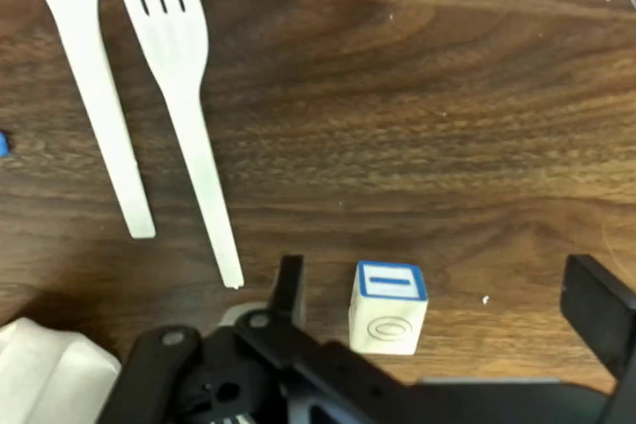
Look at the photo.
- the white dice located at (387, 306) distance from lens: 20.4 centimeters.
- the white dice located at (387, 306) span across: 3.3 centimeters.
